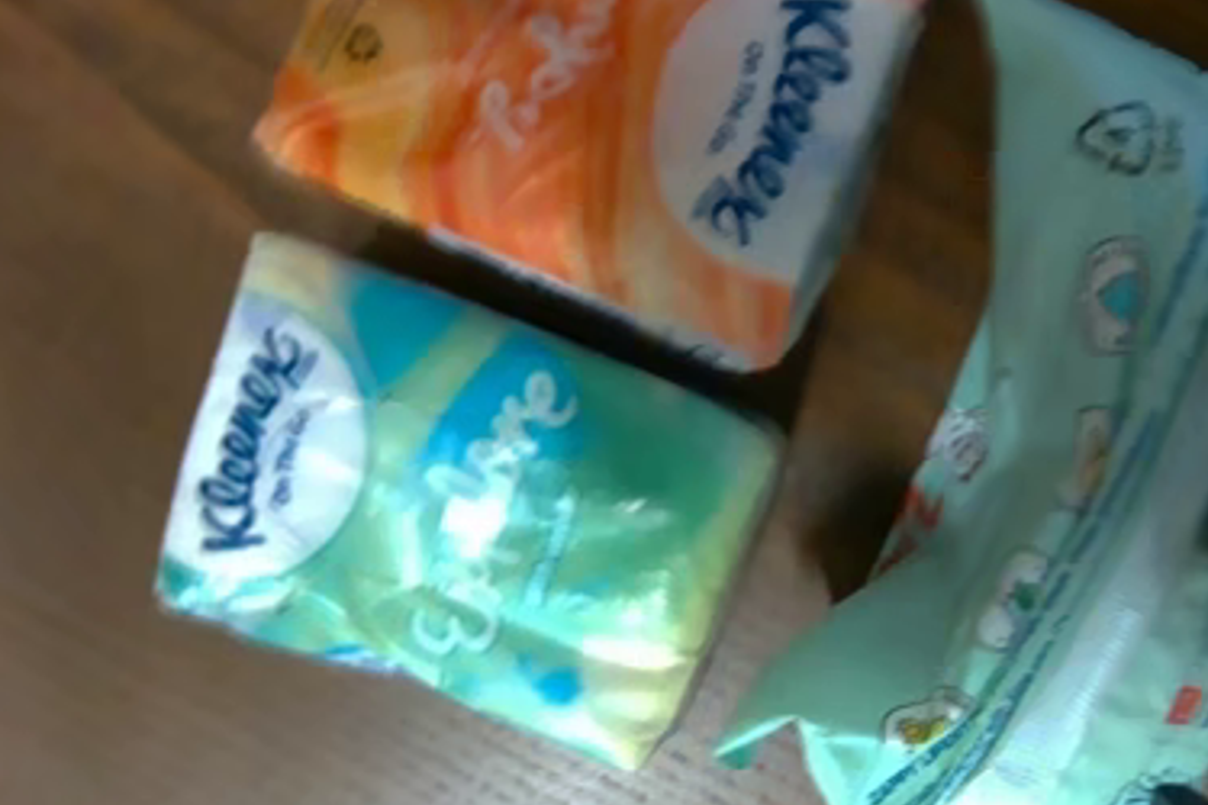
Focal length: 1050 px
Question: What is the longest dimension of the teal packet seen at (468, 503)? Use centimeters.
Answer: 7.1 centimeters

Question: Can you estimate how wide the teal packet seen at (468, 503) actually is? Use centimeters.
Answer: 4.8 centimeters

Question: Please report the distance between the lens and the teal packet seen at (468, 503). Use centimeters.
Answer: 13.1 centimeters

